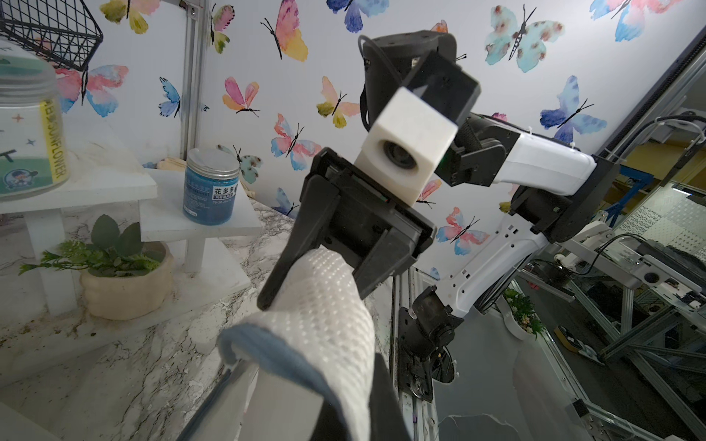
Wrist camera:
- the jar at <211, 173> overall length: 4 in
